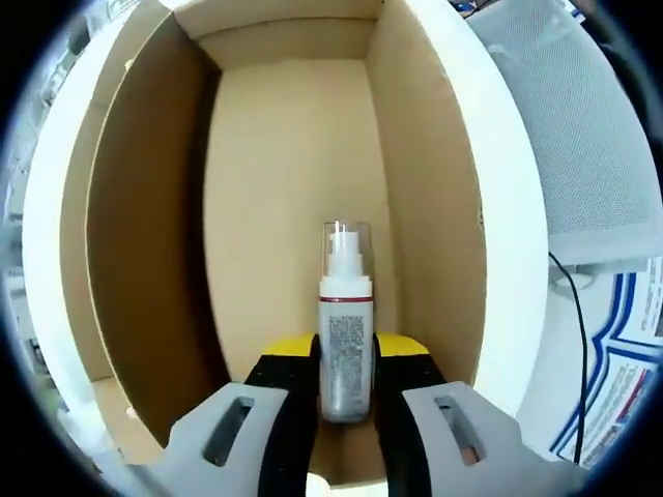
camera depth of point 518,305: 17.1 cm.
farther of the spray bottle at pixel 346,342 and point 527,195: Point 527,195.
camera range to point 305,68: 14.4 cm.
